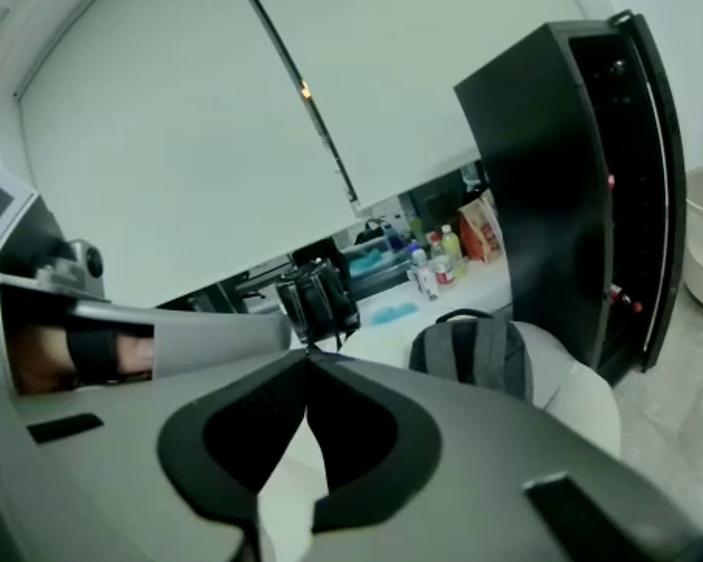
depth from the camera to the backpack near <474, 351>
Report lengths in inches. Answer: 19.5 inches.
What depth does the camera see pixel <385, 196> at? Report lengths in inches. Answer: 33.3 inches.
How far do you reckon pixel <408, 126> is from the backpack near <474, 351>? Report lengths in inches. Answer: 29.5 inches.
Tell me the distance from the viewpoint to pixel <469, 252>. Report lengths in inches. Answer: 39.0 inches.
